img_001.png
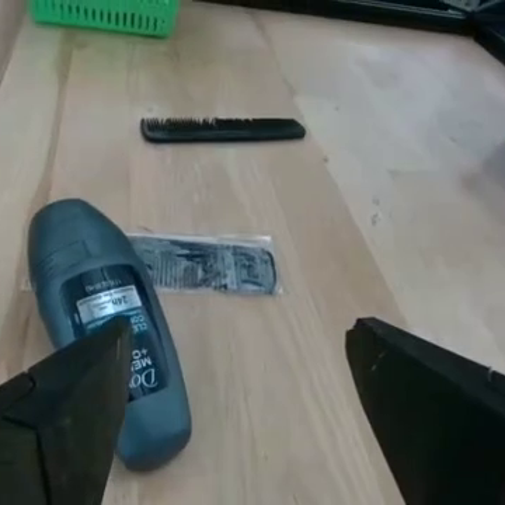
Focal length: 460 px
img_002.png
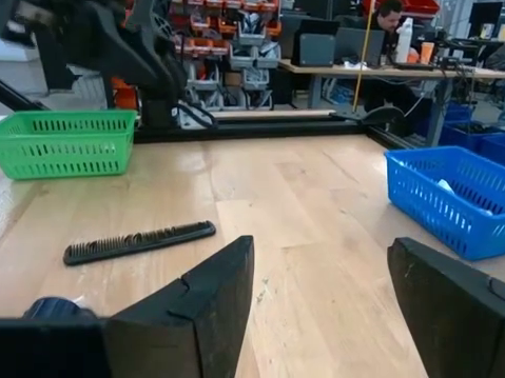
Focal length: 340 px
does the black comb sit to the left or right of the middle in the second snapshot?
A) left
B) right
A)
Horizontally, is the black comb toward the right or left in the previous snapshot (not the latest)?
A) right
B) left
B)
